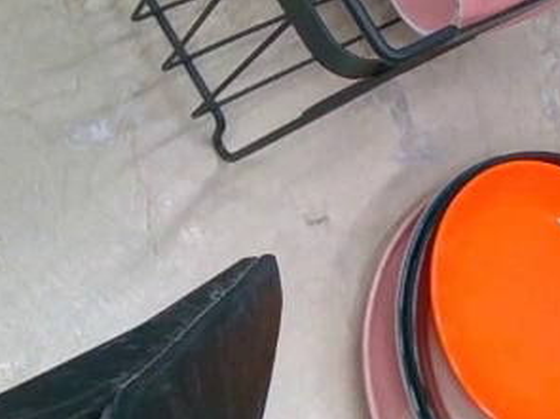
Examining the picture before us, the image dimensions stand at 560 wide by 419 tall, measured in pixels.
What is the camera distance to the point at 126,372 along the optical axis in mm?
99

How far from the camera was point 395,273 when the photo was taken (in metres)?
0.413

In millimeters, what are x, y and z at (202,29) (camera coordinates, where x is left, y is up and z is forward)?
(38, 92, 430)

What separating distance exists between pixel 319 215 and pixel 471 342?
0.101 meters

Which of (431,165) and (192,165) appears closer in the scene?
(192,165)

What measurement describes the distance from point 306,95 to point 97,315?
152 mm

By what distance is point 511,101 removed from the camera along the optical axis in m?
0.500

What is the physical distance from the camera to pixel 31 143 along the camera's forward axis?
15.24 inches

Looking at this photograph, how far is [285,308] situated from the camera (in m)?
0.413

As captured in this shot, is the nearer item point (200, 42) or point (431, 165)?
point (200, 42)

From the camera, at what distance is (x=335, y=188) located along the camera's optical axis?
1.436 ft

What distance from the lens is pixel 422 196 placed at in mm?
458

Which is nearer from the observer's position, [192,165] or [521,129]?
[192,165]

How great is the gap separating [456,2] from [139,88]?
6.14 inches

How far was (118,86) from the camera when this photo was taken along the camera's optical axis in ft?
1.336

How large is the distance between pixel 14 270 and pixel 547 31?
1.169 feet

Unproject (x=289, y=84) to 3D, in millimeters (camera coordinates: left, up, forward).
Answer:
(-6, 67, 443)

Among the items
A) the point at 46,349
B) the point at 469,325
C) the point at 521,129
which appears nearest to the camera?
the point at 46,349

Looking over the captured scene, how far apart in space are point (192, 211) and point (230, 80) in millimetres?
64

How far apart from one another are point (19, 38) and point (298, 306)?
177mm

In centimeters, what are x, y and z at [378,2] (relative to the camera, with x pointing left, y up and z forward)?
(-5.7, 12.1, 47.5)

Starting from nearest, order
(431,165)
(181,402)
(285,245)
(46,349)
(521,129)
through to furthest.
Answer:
(181,402)
(46,349)
(285,245)
(431,165)
(521,129)

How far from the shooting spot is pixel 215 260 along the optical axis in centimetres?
40.6
